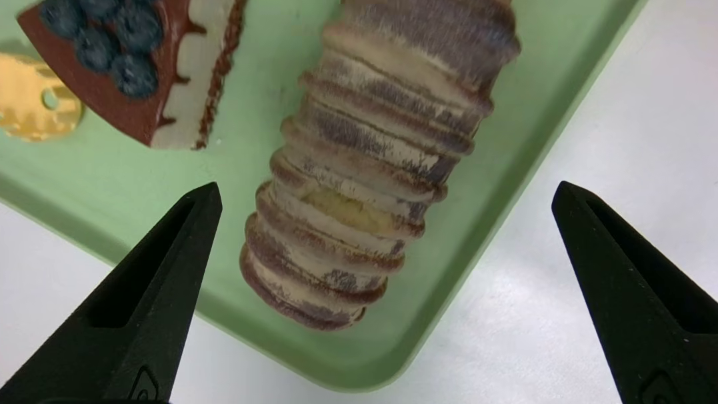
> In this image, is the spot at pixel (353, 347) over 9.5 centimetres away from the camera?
Yes.
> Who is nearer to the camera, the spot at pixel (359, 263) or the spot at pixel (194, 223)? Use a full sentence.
The nearer to the camera, of the spot at pixel (359, 263) and the spot at pixel (194, 223), is the spot at pixel (194, 223).
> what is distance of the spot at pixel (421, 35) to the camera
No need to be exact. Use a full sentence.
The spot at pixel (421, 35) lies at roughly 13 centimetres from the camera.
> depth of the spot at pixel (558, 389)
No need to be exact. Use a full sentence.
Relative to the camera, the spot at pixel (558, 389) sits at a depth of 20 centimetres.
